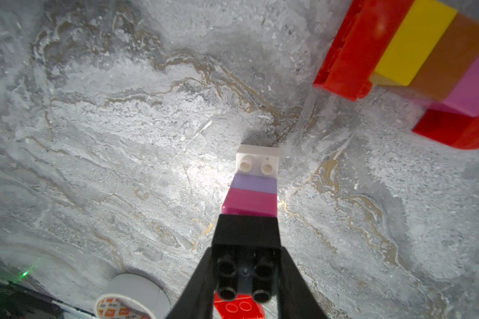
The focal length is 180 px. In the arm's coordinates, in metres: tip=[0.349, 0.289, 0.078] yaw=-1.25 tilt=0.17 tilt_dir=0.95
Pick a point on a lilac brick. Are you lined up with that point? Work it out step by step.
Lilac brick: pixel (254, 182)
Spot straight below the gripper: (249, 257)
Gap right in the picture: about -0.001 m
Gap up in the picture: about 0.022 m
Picture right, in the arm's axes = (cos(yaw), sin(yaw)) = (cos(-1.25), sin(-1.25)) = (0.315, -0.949)
Picture up, in the arm's axes = (-sin(yaw), cos(yaw)) = (0.949, 0.315)
Move = gap right * picture right + gap up * picture up = -0.001 * (0.315, -0.949) + 0.022 * (0.949, 0.315) = (0.021, 0.008) m
Goal = tip + move = (0.349, 0.289) + (0.021, 0.008) = (0.370, 0.297) m
Distance to move = sqrt(0.021^2 + 0.008^2) = 0.022 m
Lined up (within 0.02 m)? 0.022 >= 0.02, so no
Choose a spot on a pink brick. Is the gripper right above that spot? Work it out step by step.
Pink brick: pixel (250, 201)
Spot straight below the gripper: (249, 257)
Gap right in the picture: about -0.002 m
Gap up in the picture: about 0.020 m
Picture right, in the arm's axes = (cos(yaw), sin(yaw)) = (cos(-1.25), sin(-1.25)) = (0.315, -0.949)
Picture up, in the arm's axes = (-sin(yaw), cos(yaw)) = (0.949, 0.315)
Move = gap right * picture right + gap up * picture up = -0.002 * (0.315, -0.949) + 0.020 * (0.949, 0.315) = (0.018, 0.008) m
Goal = tip + move = (0.349, 0.289) + (0.018, 0.008) = (0.367, 0.297) m
Distance to move = sqrt(0.018^2 + 0.008^2) = 0.01970 m
Lined up (within 0.02 m)? 0.01970 < 0.02, so yes
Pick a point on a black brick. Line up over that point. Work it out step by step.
Black brick: pixel (246, 234)
Spot straight below the gripper: (249, 257)
Gap right in the picture: about -0.002 m
Gap up in the picture: about 0.016 m
Picture right, in the arm's axes = (cos(yaw), sin(yaw)) = (cos(-1.25), sin(-1.25)) = (0.315, -0.949)
Picture up, in the arm's axes = (-sin(yaw), cos(yaw)) = (0.949, 0.315)
Move = gap right * picture right + gap up * picture up = -0.002 * (0.315, -0.949) + 0.016 * (0.949, 0.315) = (0.015, 0.007) m
Goal = tip + move = (0.349, 0.289) + (0.015, 0.007) = (0.364, 0.296) m
Distance to move = sqrt(0.015^2 + 0.007^2) = 0.017 m
Lined up already (within 0.02 m)? 0.017 < 0.02, so yes
